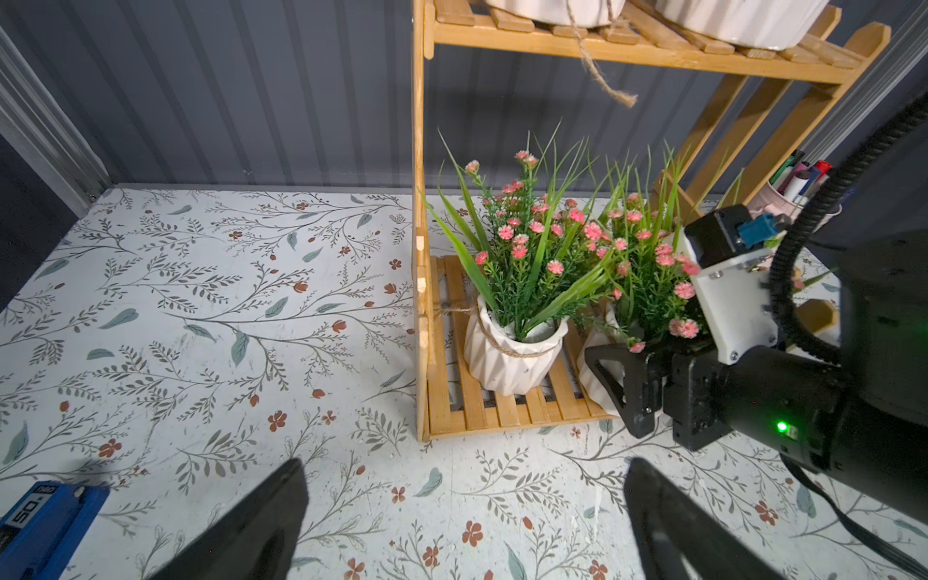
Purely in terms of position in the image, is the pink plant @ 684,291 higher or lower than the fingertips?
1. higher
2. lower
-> 1. higher
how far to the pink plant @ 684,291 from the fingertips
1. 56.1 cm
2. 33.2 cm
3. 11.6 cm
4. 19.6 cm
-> 4. 19.6 cm
